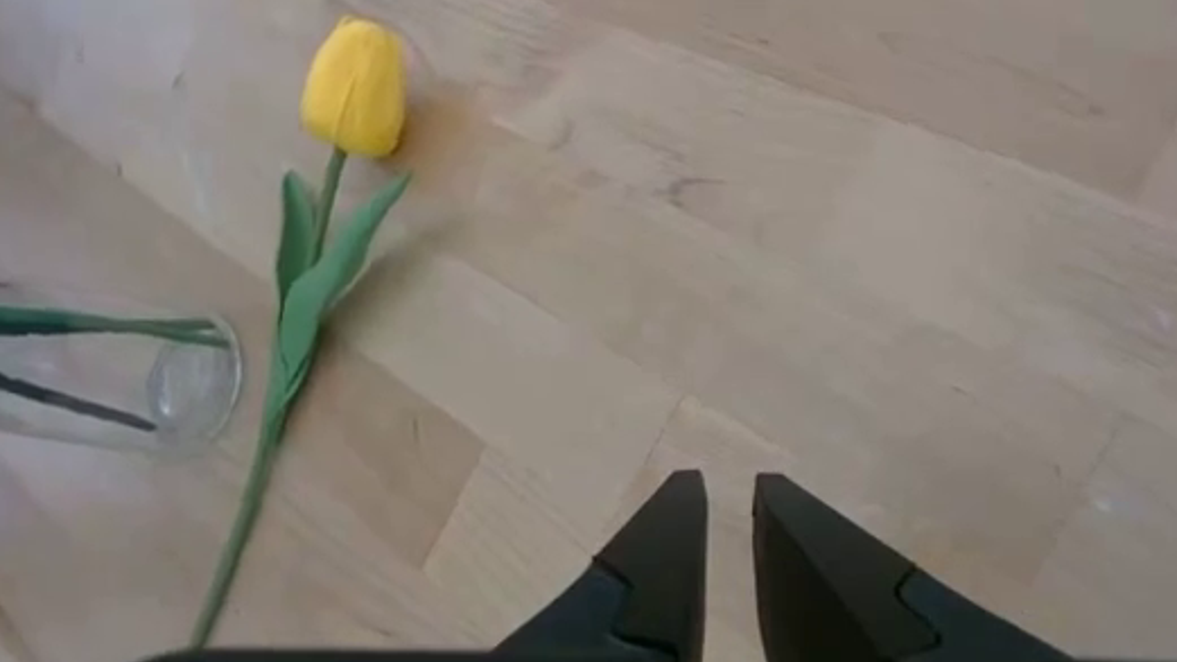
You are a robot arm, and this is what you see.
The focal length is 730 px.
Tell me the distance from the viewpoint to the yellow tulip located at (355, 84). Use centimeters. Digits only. 24.8
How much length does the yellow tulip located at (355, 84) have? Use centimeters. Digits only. 4.5
